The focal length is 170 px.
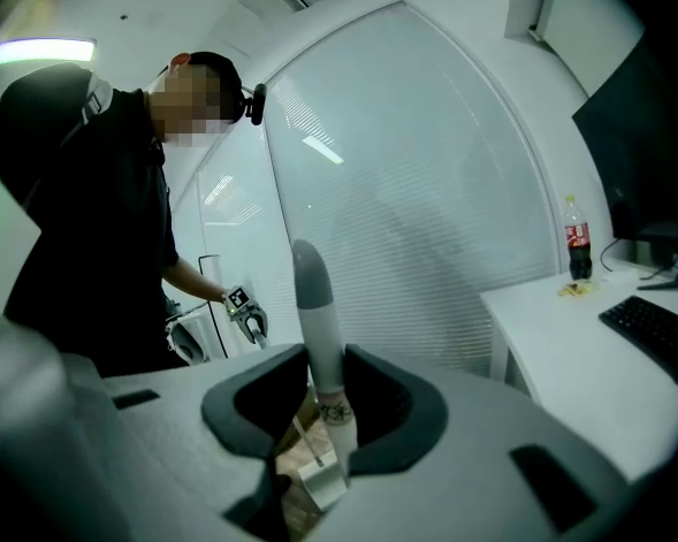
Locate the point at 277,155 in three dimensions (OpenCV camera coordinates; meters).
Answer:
(-0.344, -0.649, 0.835)

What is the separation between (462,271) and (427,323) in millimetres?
257

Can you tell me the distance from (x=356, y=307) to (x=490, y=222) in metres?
0.648

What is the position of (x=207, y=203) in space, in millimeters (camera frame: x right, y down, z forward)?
(-1203, -613, 1294)

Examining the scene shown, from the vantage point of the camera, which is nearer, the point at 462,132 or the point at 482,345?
the point at 462,132

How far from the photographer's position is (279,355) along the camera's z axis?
0.300 ft

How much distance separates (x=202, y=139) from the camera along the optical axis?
1.210 meters

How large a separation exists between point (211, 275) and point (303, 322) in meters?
1.124

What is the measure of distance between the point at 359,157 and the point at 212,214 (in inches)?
53.52

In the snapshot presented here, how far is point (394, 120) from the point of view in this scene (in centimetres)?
54.1

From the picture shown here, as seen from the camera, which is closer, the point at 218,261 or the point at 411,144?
the point at 411,144

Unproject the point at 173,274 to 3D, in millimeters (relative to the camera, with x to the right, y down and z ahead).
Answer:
(-598, 20, 484)

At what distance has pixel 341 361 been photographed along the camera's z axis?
3.99 inches

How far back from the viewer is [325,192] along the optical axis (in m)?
0.756

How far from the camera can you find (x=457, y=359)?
2.071ft

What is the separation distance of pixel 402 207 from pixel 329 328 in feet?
2.102

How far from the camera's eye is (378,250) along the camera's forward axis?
704 mm

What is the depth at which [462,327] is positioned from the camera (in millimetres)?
602

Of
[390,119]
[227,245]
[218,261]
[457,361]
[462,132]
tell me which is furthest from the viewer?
[227,245]

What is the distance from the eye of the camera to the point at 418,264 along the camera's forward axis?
64.0 cm

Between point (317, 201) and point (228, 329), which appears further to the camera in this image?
point (228, 329)

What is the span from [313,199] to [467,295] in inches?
30.79

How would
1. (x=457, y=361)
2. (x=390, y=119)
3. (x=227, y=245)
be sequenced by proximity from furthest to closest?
(x=227, y=245) > (x=457, y=361) > (x=390, y=119)
